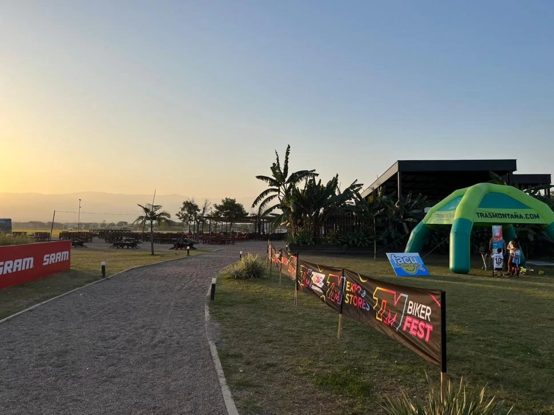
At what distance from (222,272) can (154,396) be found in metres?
11.7

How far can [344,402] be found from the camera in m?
4.14

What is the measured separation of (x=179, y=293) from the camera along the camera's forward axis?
11.2 m

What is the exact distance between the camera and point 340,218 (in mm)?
26891

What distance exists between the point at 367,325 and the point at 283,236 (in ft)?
176

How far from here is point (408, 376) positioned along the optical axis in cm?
479

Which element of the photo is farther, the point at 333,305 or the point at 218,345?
the point at 333,305

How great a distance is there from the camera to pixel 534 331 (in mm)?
6770

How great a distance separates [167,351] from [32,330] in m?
3.20

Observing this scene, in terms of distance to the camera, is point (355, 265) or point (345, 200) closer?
point (355, 265)

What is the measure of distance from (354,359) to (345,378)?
72 cm

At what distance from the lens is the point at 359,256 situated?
23531 mm

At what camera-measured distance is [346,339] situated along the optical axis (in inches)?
251

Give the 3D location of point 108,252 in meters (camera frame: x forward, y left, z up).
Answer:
(28.44, 13.01, -3.48)

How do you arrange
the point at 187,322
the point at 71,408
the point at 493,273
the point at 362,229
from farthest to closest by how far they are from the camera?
the point at 362,229
the point at 493,273
the point at 187,322
the point at 71,408

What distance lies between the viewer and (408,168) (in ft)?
82.7

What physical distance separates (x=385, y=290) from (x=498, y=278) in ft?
36.5

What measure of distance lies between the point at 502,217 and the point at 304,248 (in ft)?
43.0

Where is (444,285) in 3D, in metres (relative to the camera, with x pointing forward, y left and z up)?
(12.22, -5.53, -2.57)

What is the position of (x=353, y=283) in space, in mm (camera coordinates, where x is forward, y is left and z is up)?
(6430, -1329, -1324)

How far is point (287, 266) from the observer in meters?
13.0

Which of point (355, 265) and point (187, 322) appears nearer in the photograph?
point (187, 322)

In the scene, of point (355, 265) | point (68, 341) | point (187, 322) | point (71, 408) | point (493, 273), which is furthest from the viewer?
point (355, 265)
